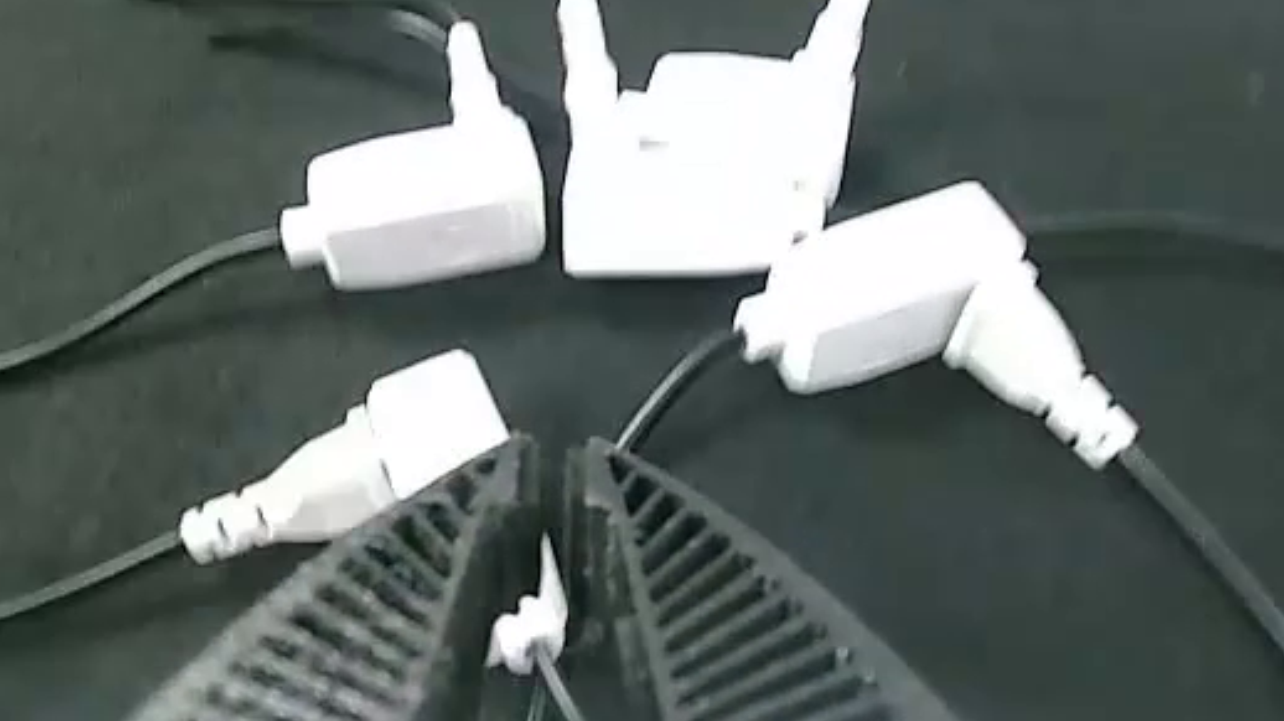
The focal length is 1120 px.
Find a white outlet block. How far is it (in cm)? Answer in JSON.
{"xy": [692, 169], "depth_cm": 23.2}
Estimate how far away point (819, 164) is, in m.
0.24
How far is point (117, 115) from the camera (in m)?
0.28
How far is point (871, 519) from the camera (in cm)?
20.6
